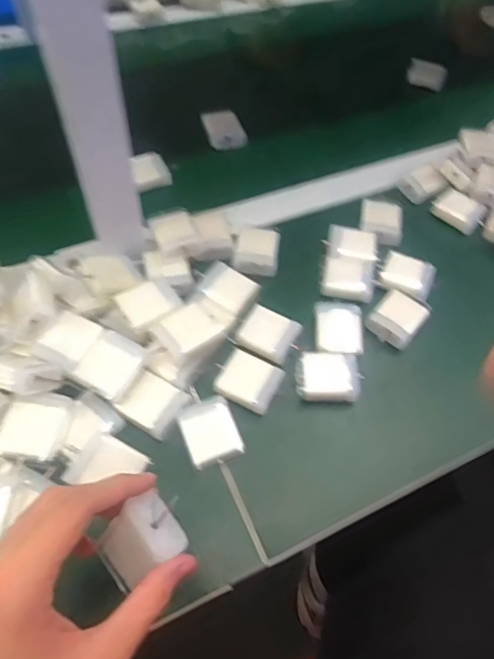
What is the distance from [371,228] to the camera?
0.516m

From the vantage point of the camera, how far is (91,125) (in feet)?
1.210

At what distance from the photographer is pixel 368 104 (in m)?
1.579

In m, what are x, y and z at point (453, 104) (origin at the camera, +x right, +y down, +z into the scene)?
(0.637, -0.691, 1.461)

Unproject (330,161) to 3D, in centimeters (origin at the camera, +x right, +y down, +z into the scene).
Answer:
(30.5, -60.6, 174.0)

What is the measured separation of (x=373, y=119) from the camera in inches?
63.50

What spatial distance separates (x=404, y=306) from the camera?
0.459 m

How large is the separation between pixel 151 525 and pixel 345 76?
62.02 inches

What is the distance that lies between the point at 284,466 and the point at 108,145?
289 mm

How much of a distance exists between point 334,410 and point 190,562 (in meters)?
0.187

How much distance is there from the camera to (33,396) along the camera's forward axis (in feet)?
1.215

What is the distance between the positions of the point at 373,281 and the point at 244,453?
8.16 inches

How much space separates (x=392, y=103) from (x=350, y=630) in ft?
5.009

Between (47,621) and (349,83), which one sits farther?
(349,83)

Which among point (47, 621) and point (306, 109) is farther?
point (306, 109)

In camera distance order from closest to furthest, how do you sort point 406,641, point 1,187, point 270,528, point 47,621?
1. point 47,621
2. point 270,528
3. point 406,641
4. point 1,187

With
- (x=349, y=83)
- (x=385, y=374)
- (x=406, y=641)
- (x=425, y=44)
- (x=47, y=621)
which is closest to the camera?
(x=47, y=621)

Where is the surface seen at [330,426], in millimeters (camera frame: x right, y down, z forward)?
(72, 82, 421)

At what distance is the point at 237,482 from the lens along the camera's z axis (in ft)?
1.277

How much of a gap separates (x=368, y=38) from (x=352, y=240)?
1.209 metres

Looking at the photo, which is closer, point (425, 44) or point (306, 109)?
point (425, 44)

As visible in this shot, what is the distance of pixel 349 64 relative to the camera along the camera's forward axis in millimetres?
1474

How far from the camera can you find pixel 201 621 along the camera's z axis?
98.2cm
